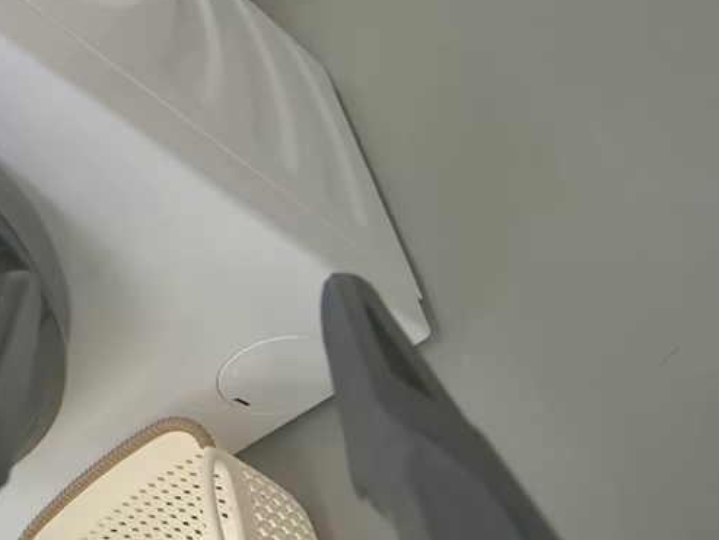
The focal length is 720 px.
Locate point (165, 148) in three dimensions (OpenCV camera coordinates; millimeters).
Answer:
(-109, -68, 396)

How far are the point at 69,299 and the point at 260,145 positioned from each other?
17.6 cm

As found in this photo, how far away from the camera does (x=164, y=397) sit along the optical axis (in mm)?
572

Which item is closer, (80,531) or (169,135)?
(169,135)

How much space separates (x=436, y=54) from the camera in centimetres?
75.7

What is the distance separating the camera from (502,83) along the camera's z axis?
2.256ft

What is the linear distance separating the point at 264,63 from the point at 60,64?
30.8 centimetres

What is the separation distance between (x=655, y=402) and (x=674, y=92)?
22.8 cm

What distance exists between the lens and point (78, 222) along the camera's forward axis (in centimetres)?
41.5

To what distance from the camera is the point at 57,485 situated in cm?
63.4

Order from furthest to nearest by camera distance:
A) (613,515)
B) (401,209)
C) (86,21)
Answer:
(401,209) > (613,515) > (86,21)

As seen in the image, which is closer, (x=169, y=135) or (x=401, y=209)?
(x=169, y=135)

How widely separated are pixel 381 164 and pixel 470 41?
14.8cm

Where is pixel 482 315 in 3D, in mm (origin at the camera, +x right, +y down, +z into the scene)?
(87, 33, 596)

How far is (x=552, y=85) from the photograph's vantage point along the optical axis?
0.651 metres

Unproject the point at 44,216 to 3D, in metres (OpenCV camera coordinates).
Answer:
(-0.188, -0.029, 0.404)

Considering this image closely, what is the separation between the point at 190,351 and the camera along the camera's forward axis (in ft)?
1.751

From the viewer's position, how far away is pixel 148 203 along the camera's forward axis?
16.48 inches

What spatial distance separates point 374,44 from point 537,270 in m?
0.365

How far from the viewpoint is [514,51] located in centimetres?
69.4

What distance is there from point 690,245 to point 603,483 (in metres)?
0.160

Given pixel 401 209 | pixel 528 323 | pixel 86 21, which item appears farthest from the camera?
pixel 401 209

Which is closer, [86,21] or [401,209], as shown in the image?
[86,21]
